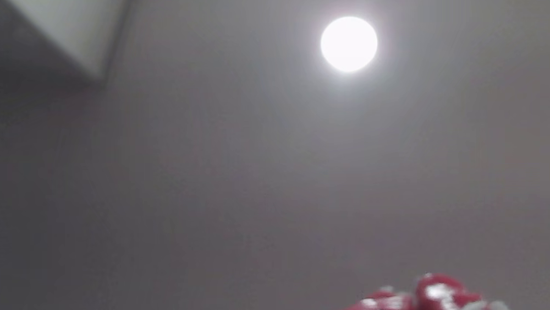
the surface at column 108, row 264 distance to camera:
82.0 cm.
the surface at column 542, row 162 camera range:
77.9 cm.
the surface at column 371, row 79 range from camera:
82.1 cm.
the surface at column 108, row 264 to the surface at column 371, row 79 dist:
40.0 cm.
the surface at column 362, row 265 camera distance:
78.2 cm.
the surface at column 128, row 119 observed depth:
84.9 cm.
depth at the surface at column 90, row 115:
85.7 cm.
